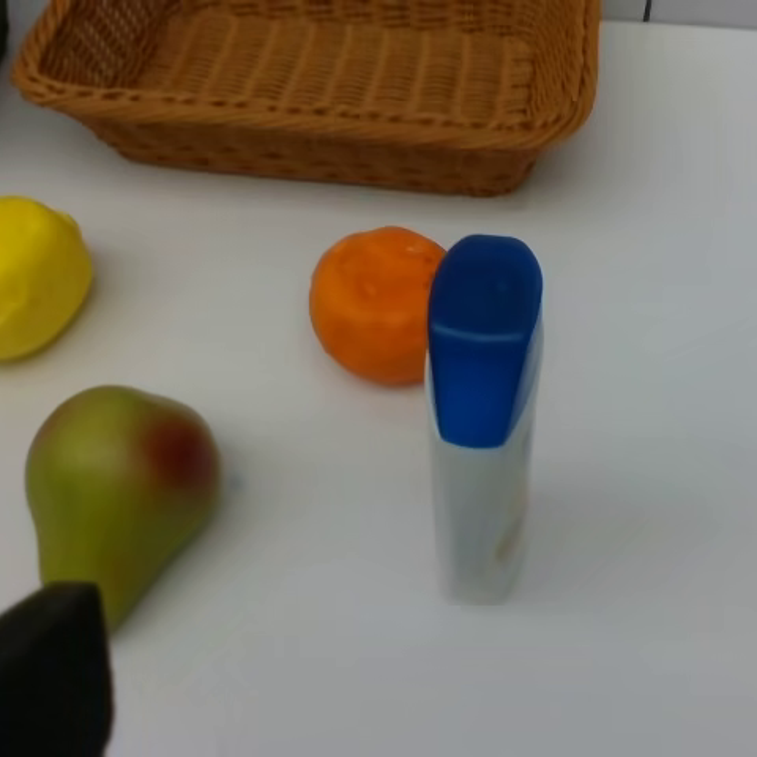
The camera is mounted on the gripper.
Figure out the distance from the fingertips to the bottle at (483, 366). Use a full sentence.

Distance from the claw tips to the bottle at (483, 366) is estimated at 14.8 cm.

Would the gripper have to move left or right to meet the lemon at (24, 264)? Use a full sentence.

Relative to my fingers, the lemon at (24, 264) is on my left.

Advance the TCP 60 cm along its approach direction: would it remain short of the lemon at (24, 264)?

No.

